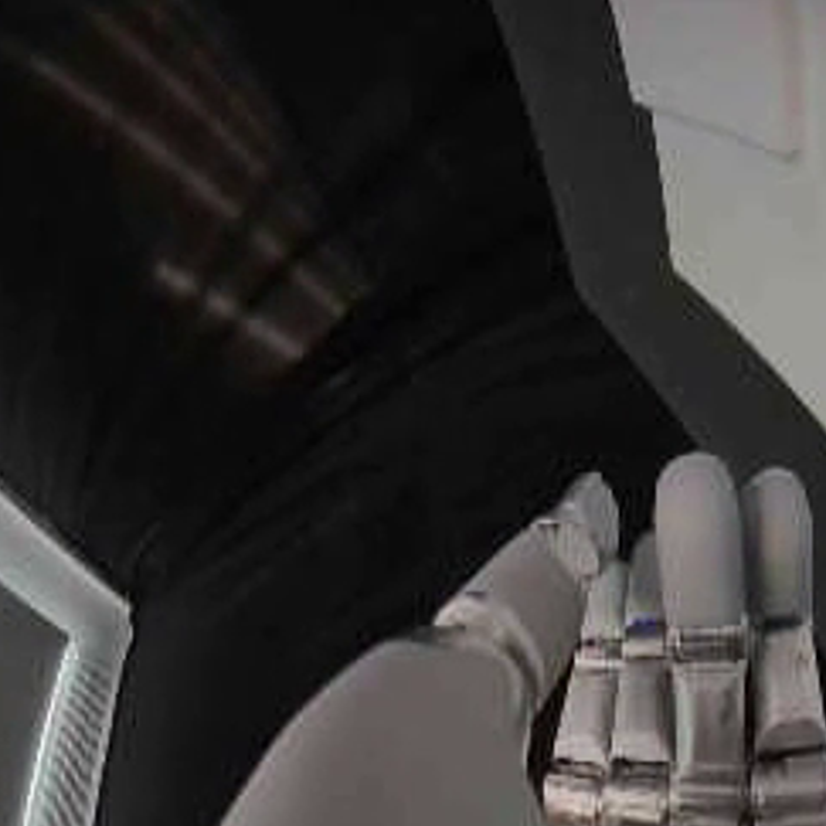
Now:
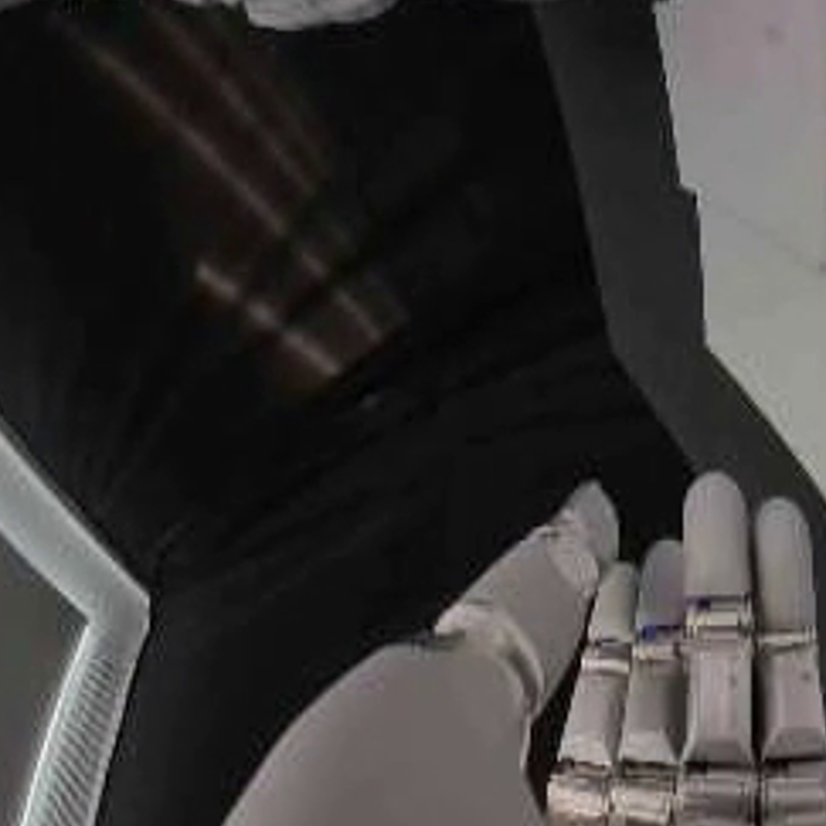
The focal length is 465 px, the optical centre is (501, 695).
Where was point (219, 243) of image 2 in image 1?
[173, 237]
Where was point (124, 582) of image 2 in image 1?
[102, 594]
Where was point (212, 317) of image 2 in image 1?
[171, 315]
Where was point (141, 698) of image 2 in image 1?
[127, 708]
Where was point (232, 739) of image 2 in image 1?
[221, 737]
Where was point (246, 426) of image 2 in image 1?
[213, 420]
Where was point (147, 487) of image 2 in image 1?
[119, 494]
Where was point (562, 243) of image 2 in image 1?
[523, 198]
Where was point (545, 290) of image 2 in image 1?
[509, 248]
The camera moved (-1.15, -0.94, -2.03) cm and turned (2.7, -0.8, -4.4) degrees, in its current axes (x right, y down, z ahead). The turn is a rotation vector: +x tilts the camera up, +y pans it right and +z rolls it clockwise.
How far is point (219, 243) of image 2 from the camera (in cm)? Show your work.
Match in image 1: (173, 237)
Lens distortion: too large to triangulate
Estimated depth ≈ 72.8 cm
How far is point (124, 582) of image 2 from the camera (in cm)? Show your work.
Match in image 1: (102, 594)
Lens distortion: too large to triangulate
Estimated depth ≈ 133.8 cm
